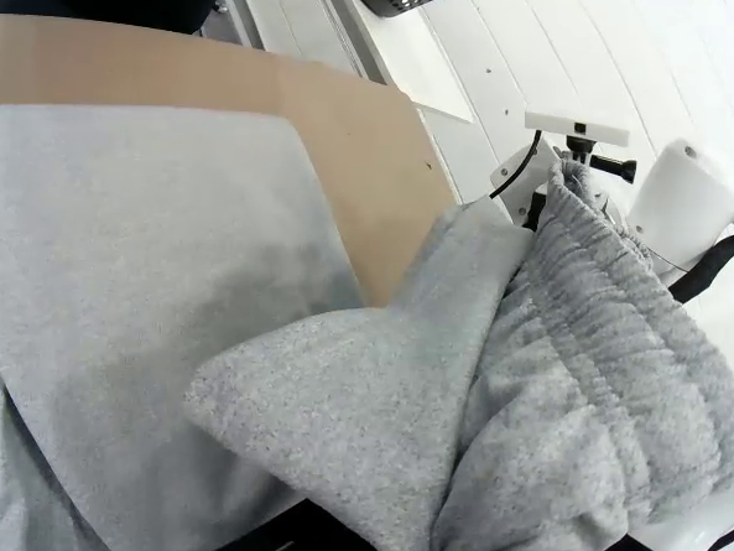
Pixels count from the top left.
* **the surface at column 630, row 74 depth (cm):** 137.6
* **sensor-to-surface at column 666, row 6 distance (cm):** 121.1
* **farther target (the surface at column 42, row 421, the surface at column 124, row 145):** surface at column 124, row 145
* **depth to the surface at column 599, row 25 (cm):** 135.9
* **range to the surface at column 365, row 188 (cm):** 47.2
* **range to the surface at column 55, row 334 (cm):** 17.1
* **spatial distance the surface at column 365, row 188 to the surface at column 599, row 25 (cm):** 152.5
